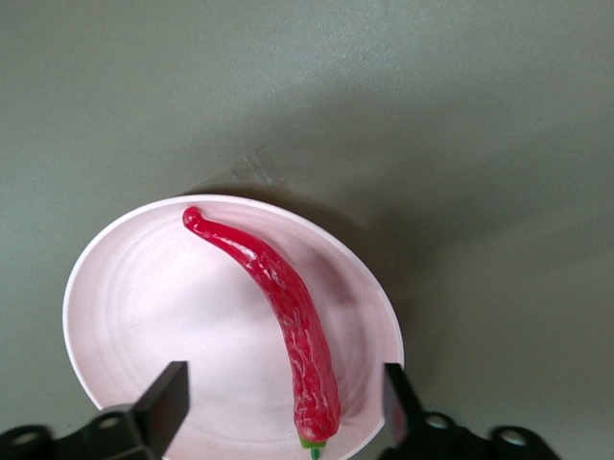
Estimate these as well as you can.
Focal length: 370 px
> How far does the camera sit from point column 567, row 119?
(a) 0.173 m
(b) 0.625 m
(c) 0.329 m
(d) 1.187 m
(a) 0.173 m
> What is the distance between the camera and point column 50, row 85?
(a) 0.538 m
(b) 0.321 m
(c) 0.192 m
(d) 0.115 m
(c) 0.192 m
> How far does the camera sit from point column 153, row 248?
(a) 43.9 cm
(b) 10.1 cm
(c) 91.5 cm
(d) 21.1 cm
(d) 21.1 cm
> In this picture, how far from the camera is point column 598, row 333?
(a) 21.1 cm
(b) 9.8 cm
(a) 21.1 cm
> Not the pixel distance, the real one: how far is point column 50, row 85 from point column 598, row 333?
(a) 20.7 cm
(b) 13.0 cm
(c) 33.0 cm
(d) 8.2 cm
(c) 33.0 cm
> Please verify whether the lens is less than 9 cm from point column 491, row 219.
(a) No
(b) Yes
(a) No
